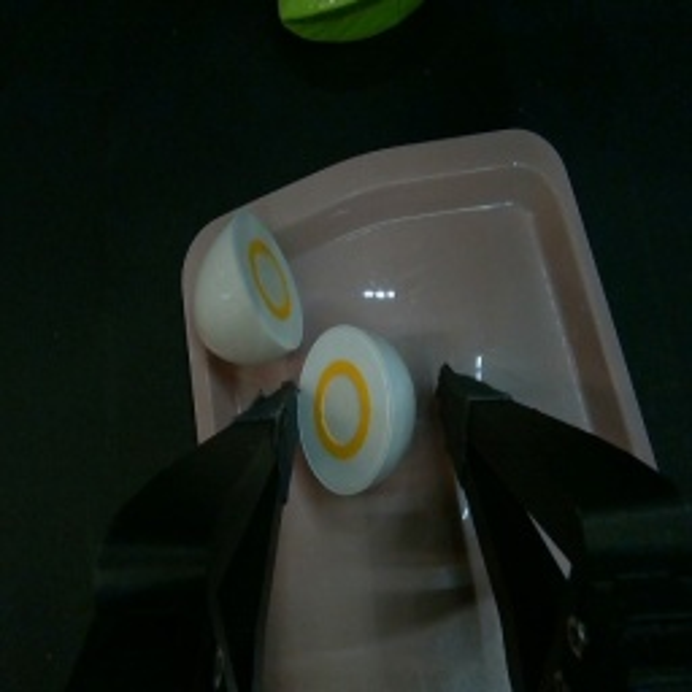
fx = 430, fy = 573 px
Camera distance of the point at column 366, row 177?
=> 164 mm
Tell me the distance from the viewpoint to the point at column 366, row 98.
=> 182 mm
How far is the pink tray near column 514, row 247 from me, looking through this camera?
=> 168 mm
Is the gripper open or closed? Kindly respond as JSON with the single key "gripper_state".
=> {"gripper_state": "open"}
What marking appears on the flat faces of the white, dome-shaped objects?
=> Each flat face bears a yellow-orange ring.
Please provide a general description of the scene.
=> A dimly lit, pale pinkish tray rests on a dark surface and holds two white halves resembling toy boiled eggs. The two black jaws of a gripper extend into view from the bottom, on either side of one of the halves. Part of a bright green object is visible at the top edge.
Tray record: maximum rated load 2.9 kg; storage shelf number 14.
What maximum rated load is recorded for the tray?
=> The recorded maximum rated load of the tray is 2.9 kg.
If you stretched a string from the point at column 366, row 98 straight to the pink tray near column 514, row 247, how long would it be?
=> 79 mm
